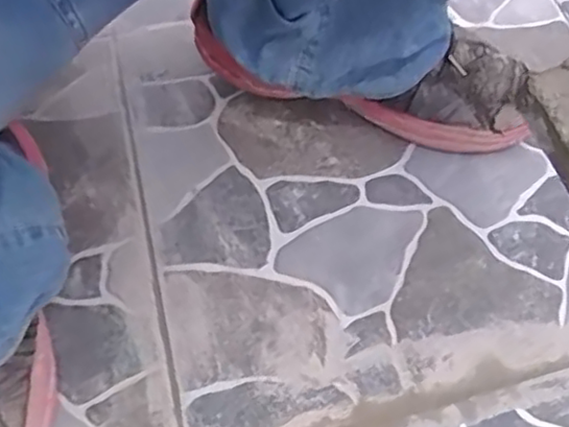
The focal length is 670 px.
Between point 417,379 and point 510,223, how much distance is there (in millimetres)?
144

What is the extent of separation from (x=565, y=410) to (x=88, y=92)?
17.81 inches

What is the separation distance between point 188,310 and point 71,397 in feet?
0.302

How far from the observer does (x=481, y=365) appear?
43.0 cm

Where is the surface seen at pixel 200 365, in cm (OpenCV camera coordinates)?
(-5.4, 10.2, 44.9)

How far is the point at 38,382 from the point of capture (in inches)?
16.84

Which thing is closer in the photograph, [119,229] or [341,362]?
[341,362]

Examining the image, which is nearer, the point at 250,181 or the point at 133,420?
the point at 133,420

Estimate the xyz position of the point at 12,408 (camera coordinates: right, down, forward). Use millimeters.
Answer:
(-160, 117, 412)

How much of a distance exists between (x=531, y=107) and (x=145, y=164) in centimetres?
39.3

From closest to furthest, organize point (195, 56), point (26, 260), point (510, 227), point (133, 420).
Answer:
point (26, 260)
point (133, 420)
point (510, 227)
point (195, 56)

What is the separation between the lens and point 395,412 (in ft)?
1.371

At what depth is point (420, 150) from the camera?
53.1 cm

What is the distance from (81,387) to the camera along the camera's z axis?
0.449 meters

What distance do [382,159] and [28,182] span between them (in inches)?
10.36

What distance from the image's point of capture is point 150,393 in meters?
0.440

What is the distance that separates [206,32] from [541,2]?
0.315 m

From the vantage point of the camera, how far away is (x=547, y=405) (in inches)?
16.17

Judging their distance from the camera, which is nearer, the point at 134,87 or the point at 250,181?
the point at 250,181

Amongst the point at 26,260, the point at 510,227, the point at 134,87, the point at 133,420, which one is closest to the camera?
the point at 26,260

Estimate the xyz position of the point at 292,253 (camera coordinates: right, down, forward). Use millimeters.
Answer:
(8, 30, 494)

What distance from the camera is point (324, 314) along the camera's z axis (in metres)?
0.463

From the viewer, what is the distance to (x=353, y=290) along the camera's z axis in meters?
0.471
